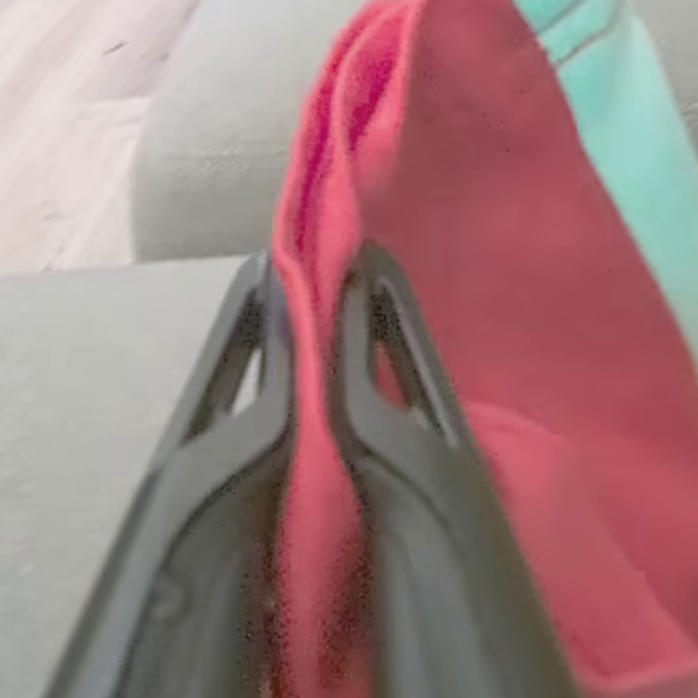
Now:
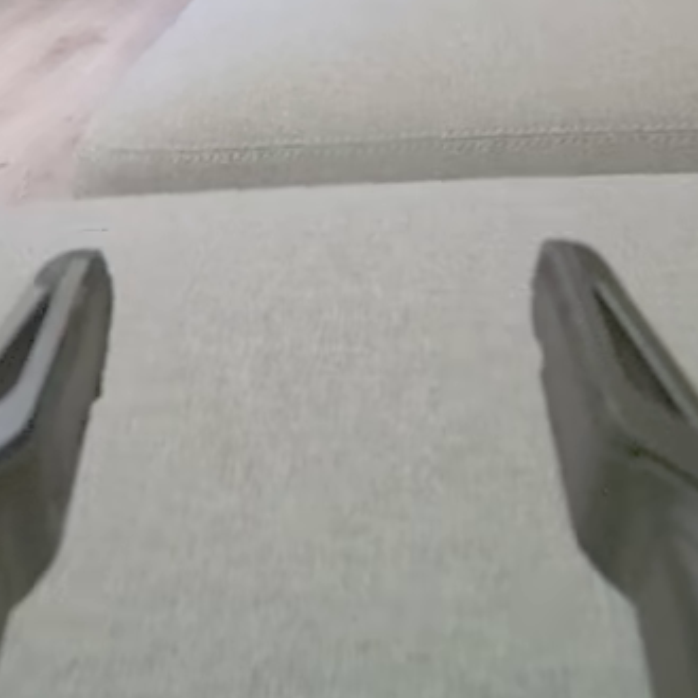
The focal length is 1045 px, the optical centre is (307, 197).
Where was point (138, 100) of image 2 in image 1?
[194, 84]
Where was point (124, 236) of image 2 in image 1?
[130, 409]
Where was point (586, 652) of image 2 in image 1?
out of view
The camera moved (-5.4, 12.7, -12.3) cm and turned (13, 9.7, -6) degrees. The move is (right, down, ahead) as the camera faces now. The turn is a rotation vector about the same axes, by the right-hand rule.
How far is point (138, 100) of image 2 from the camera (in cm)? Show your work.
In image 1: (194, 84)
Lens distortion: small
With the camera's turn undone = (194, 84) rotated by (-13, -9.7, 6) degrees = (10, 301)
Disparity in y = 301 - 100 = 201 px
Pixels from centre = 301 - 197 = 104 px
Depth = (focal length × move down - pixels from centre × move ahead) / disparity = (1045 × 12.7 - 104 × (-12.3)) / 201 = (13271.5 - (-1279.2)) / 201 = 14550.7 / 201 = 72.4 cm
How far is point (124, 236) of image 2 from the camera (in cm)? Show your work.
In image 1: (130, 409)
Lens distortion: small
With the camera's turn undone = (130, 409) rotated by (-13, -9.7, 6) degrees = (-119, 657)
Disparity in y = 657 - 236 = 421 px
Pixels from centre = 657 - 197 = 460 px
Depth = (focal length × move down - pixels from centre × move ahead) / disparity = (1045 × 12.7 - 460 × (-12.3)) / 421 = (13271.5 - (-5658)) / 421 = 18929.5 / 421 = 45.0 cm
